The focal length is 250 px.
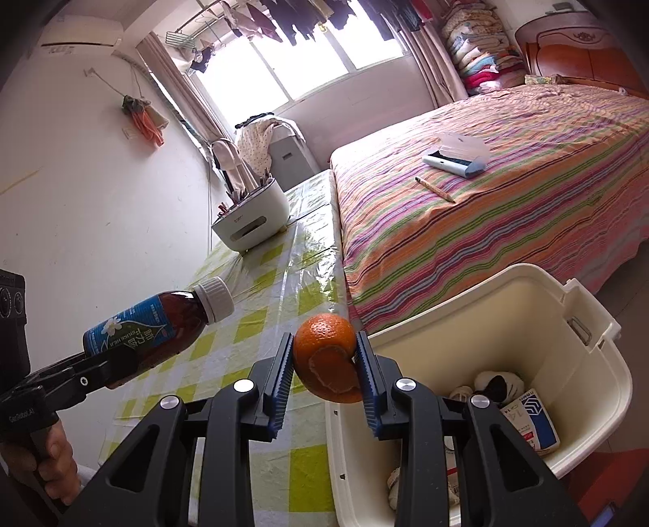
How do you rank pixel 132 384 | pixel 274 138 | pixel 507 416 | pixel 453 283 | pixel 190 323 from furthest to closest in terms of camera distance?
1. pixel 274 138
2. pixel 132 384
3. pixel 453 283
4. pixel 507 416
5. pixel 190 323

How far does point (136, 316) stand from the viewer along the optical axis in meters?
0.12

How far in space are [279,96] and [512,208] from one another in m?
2.77

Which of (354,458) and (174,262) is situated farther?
(174,262)

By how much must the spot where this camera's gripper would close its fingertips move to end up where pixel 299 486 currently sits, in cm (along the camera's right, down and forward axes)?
(-2.0, 11.7, 0.4)

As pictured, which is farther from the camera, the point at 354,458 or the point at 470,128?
the point at 470,128

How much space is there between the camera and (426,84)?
6.514 ft

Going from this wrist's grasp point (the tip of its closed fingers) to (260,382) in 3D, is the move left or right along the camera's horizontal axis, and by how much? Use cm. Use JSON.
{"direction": "left", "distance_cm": 2.4}

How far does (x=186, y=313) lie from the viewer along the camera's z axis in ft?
0.45

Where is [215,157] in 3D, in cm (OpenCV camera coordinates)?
(-80.1, -86.9, 155.2)

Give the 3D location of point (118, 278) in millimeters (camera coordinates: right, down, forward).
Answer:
(-764, 9, 689)

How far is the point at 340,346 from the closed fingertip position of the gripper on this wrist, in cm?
3.2

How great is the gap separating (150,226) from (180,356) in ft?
2.75

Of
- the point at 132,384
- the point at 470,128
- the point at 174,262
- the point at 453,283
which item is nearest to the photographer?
the point at 453,283

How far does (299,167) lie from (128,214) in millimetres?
1613

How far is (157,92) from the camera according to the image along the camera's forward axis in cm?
112.2

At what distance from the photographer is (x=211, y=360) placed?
328 millimetres

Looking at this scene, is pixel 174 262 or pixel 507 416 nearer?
pixel 507 416

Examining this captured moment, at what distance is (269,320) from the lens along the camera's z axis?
13.19 inches

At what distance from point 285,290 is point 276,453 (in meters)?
0.25

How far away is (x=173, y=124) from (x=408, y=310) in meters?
1.88

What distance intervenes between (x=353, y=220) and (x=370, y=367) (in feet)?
1.38

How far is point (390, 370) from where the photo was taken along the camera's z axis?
0.291 ft

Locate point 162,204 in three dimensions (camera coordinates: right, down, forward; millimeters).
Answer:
(-822, -363, 1037)

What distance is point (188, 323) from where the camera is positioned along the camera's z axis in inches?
5.32

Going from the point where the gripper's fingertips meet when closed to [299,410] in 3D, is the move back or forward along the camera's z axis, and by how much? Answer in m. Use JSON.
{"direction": "forward", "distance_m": 0.065}

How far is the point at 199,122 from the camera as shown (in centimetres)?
144.4
